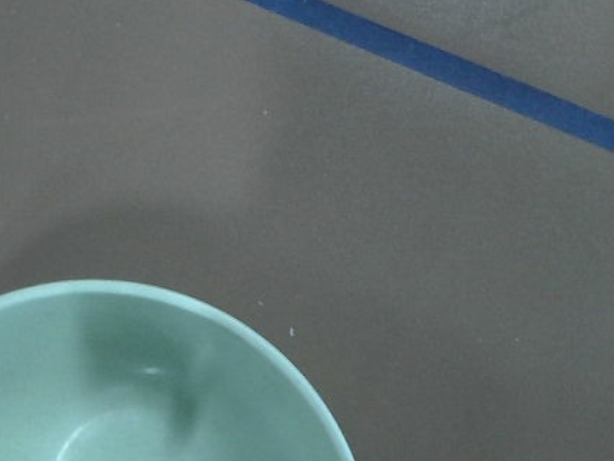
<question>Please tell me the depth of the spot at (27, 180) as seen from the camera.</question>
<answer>Close to 21.5cm.</answer>
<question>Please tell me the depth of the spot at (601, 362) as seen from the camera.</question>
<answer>Close to 21.7cm.</answer>
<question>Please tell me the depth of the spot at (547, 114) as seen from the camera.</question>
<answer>Close to 22.3cm.</answer>
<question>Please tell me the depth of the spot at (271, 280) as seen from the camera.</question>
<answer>Close to 21.5cm.</answer>
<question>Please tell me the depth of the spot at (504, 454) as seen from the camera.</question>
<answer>Close to 21.4cm.</answer>
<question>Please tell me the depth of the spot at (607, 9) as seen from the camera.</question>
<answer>Close to 22.7cm.</answer>
